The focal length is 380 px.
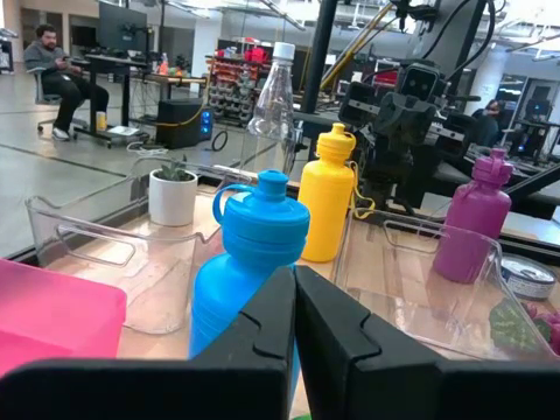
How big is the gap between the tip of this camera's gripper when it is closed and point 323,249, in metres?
0.444

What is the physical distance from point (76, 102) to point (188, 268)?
454.6 cm

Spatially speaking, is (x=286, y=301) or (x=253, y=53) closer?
(x=286, y=301)

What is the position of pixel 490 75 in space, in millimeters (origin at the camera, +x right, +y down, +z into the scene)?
(2618, -1680, 4832)

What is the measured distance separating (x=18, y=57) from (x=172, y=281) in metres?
6.160

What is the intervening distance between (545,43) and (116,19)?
4.913m

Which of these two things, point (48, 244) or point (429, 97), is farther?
point (429, 97)

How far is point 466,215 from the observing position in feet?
1.775

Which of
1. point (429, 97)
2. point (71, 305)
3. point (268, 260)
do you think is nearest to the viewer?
point (268, 260)

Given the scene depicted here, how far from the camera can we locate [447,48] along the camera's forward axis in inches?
37.93

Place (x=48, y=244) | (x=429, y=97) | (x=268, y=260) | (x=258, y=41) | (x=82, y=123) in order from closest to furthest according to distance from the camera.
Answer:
(x=268, y=260)
(x=48, y=244)
(x=429, y=97)
(x=82, y=123)
(x=258, y=41)

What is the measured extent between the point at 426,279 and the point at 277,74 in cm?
37.6

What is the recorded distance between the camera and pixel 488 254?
486 millimetres

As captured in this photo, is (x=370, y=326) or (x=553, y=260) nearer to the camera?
(x=370, y=326)

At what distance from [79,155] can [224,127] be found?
80.25 inches

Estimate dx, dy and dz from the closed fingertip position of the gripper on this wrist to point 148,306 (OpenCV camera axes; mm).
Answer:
(-125, 68, 230)

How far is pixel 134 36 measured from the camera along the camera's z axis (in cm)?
398.0

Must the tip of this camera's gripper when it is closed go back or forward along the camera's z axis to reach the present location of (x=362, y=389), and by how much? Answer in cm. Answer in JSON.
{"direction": "back", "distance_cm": 5.3}

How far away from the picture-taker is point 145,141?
14.925ft

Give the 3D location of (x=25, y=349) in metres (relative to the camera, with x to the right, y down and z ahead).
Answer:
(-0.215, 0.118, 0.304)

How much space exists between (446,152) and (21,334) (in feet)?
1.841

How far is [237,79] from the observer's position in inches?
187.93

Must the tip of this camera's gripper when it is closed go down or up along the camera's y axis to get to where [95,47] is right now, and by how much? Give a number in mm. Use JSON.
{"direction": "up", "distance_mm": 1848}

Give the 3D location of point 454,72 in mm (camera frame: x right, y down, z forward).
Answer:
(416, -328, 924)

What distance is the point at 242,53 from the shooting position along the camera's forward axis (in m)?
4.739

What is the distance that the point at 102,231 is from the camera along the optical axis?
312mm

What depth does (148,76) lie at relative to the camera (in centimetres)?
423.7
